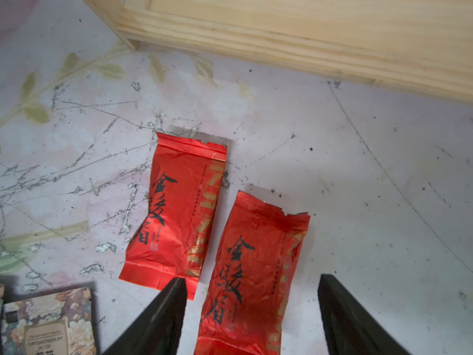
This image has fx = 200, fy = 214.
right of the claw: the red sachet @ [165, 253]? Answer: Nope.
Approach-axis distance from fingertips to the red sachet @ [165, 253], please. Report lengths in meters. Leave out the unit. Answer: 0.037
